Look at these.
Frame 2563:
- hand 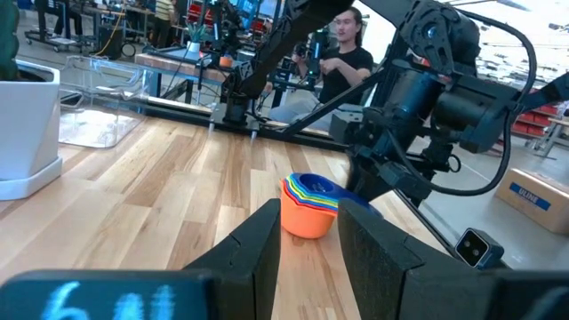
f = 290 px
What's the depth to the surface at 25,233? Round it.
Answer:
29 cm
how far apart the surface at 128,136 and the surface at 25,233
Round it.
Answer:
31 cm
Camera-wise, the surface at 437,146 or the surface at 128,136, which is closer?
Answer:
the surface at 128,136
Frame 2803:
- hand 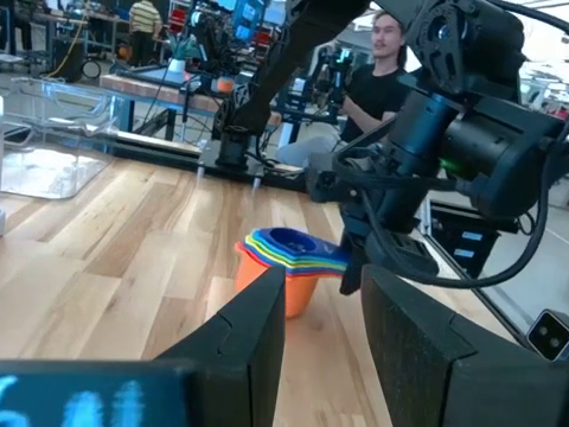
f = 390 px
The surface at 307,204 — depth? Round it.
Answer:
71 cm
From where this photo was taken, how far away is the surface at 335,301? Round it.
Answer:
44 cm
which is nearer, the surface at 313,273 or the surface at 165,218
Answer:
the surface at 313,273
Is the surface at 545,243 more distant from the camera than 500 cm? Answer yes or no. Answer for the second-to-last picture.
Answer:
no
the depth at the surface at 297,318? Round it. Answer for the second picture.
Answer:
39 cm
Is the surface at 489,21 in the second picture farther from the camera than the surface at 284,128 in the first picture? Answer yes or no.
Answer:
no
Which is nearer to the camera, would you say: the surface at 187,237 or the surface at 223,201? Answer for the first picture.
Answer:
the surface at 187,237
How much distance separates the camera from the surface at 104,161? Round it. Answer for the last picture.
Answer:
67 cm
